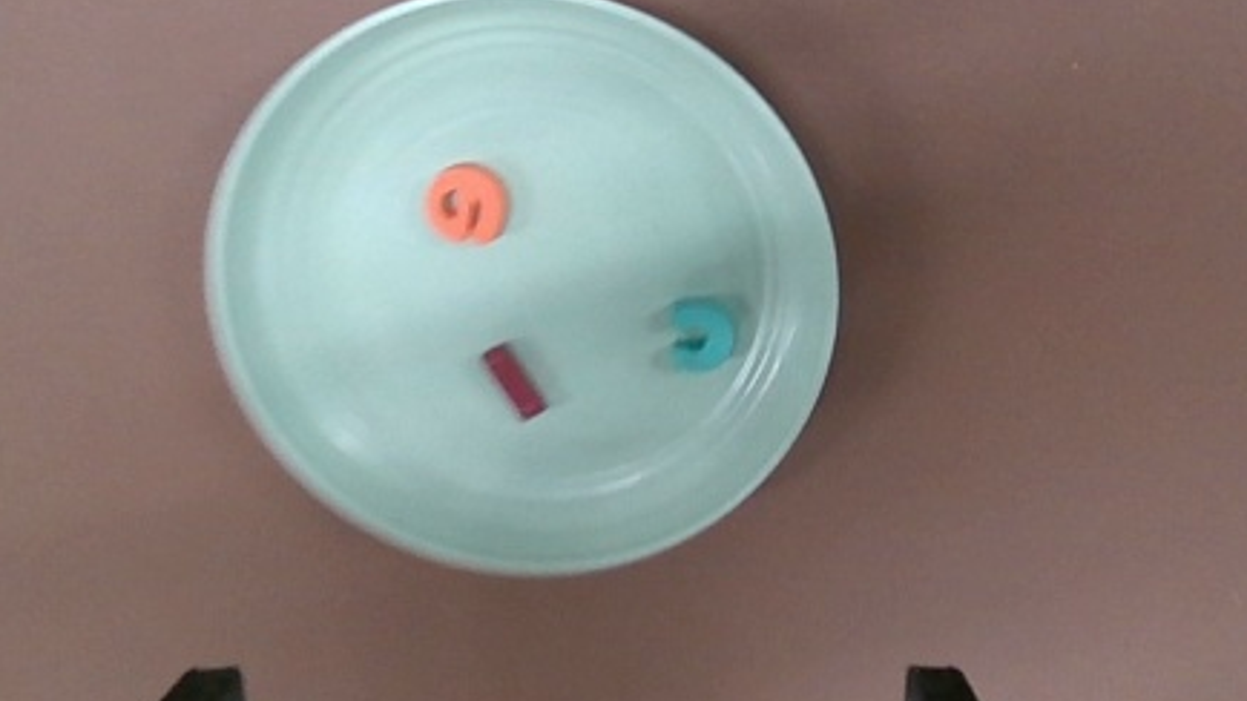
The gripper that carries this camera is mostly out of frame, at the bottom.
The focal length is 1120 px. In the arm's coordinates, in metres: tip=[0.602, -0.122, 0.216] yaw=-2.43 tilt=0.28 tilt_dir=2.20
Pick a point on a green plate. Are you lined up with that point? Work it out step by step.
Green plate: at (656, 179)
Spot straight below the gripper: (630, 227)
Error right in the image ≈ 0.009 m
Error up in the image ≈ 0.016 m
Image right, in the arm's axes = (cos(yaw), sin(yaw)) = (cos(-2.43), sin(-2.43)) = (-0.757, -0.653)
Image up, in the arm's axes = (-sin(yaw), cos(yaw)) = (0.653, -0.757)
Move = error right * image right + error up * image up = 0.009 * (-0.757, -0.653) + 0.016 * (0.653, -0.757) = (0.004, -0.018) m
New position = tip + move = (0.602, -0.122) + (0.004, -0.018) = (0.606, -0.140) m
Distance to move = sqrt(0.004^2 + (-0.018)^2) = 0.018 m
Lined up (within 0.02 m)? 0.018 < 0.02, so yes
